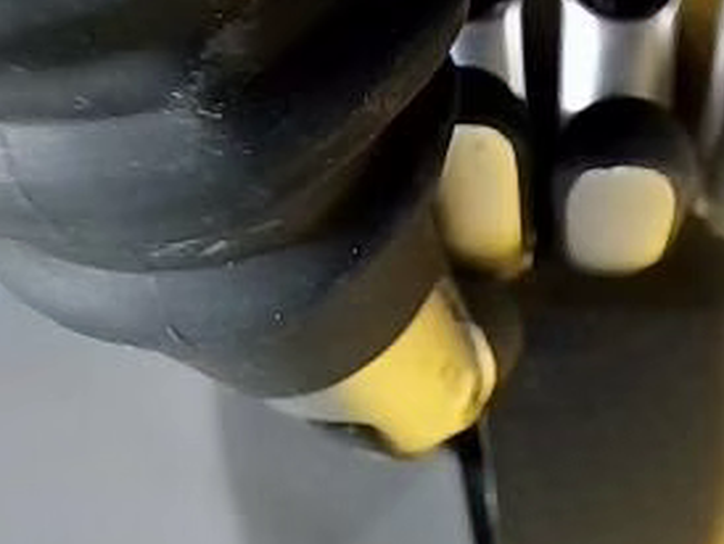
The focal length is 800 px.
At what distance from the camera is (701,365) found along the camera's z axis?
137mm

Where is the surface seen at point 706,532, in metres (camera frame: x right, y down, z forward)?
(0.071, 0.054, 0.156)

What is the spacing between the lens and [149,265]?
7.0 centimetres

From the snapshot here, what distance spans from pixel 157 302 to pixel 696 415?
10.5cm

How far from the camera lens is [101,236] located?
6.6 centimetres

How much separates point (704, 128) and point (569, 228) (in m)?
0.024

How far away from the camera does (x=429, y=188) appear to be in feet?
0.264

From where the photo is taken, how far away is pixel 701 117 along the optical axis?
107 millimetres

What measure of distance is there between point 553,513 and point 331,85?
0.379ft

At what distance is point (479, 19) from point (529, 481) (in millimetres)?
85

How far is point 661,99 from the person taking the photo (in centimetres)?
10.6

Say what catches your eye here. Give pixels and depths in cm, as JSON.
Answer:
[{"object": "housing", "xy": [611, 460], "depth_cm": 14.2}]

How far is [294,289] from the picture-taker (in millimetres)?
72

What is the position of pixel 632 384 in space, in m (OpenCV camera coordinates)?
(0.048, 0.020, 0.137)

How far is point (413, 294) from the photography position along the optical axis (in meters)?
0.086
